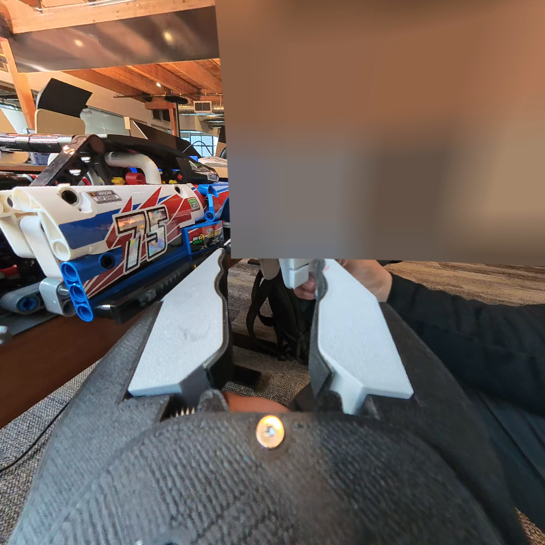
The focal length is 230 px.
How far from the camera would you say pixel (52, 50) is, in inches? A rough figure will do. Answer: 170
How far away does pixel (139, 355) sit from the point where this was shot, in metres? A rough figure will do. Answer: 0.07
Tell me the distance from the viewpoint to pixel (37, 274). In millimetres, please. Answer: 97
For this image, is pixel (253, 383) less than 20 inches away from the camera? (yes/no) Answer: No.
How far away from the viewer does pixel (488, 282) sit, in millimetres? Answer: 2030
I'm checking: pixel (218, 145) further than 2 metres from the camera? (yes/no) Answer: Yes.
